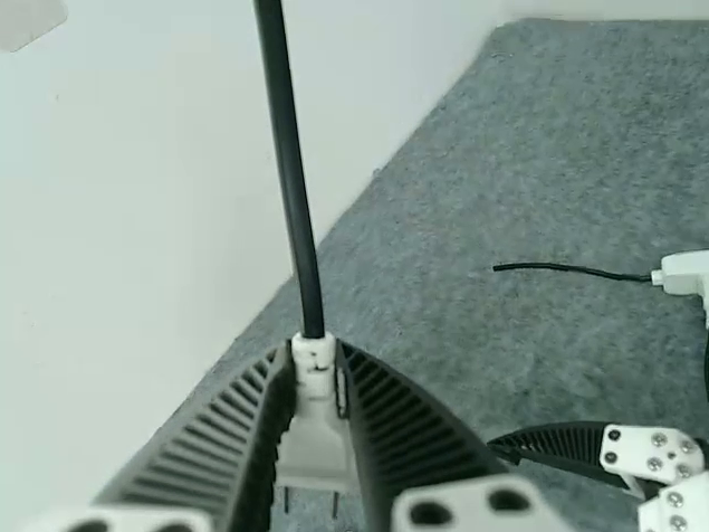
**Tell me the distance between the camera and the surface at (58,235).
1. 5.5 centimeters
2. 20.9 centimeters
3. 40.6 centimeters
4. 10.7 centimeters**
3

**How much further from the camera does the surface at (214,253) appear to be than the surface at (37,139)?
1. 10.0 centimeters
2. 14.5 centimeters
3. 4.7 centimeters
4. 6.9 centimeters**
2

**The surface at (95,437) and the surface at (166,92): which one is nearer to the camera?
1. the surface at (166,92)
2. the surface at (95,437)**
1

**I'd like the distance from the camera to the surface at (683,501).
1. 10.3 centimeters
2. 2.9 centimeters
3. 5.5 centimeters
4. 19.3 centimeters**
4

